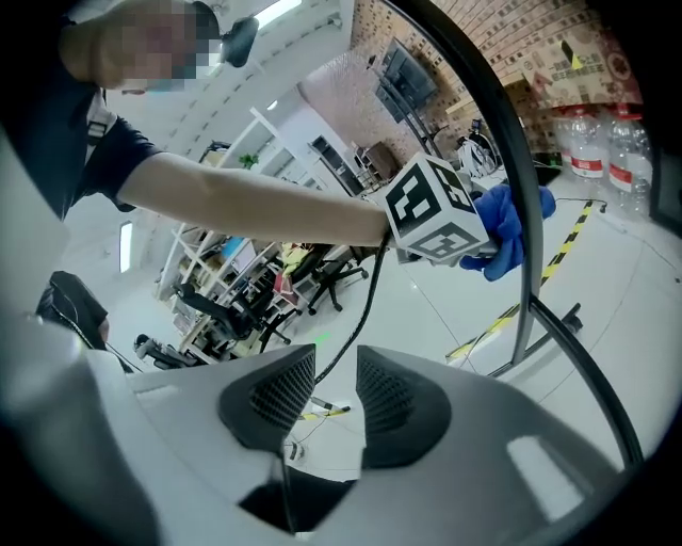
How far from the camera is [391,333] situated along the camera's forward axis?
0.77m

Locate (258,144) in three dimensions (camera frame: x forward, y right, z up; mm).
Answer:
(1554, -923, 1511)

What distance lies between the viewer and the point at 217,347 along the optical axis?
278.0 cm

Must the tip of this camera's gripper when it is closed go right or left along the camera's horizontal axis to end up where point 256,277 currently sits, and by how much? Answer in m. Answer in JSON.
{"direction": "left", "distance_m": 1.005}

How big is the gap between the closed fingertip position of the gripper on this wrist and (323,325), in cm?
123.5

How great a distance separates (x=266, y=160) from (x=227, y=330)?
1.65m

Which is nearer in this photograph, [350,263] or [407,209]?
[407,209]

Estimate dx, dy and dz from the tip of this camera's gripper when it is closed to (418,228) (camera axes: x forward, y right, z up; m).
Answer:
(0.019, 0.077, 0.088)

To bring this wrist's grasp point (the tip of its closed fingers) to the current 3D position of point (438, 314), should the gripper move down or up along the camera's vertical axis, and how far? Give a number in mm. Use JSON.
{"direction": "down", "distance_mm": 151}

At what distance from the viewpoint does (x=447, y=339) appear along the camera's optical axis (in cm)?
54.8

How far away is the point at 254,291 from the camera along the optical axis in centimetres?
192.7

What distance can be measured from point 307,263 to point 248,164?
4.399 feet

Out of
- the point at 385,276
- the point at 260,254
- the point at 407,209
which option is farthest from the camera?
the point at 260,254

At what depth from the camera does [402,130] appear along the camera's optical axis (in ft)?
7.18

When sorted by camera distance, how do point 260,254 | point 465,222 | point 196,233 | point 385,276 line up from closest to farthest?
point 465,222, point 385,276, point 260,254, point 196,233

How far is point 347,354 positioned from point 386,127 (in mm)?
3755

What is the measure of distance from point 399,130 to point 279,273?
10.292 ft

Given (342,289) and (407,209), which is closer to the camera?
(407,209)

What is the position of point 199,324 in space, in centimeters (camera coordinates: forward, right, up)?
(147.8, -154.2, -62.5)

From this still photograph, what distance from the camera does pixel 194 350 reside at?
1.32 meters

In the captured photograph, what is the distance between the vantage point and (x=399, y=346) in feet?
2.25

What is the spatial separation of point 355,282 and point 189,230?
2420 mm

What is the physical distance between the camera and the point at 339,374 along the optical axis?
2.598 ft

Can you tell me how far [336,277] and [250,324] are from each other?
2.900ft

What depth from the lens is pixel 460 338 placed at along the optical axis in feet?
1.67

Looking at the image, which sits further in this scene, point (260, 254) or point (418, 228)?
point (260, 254)

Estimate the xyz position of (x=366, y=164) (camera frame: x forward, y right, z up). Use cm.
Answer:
(407.7, 87.3, 297.9)
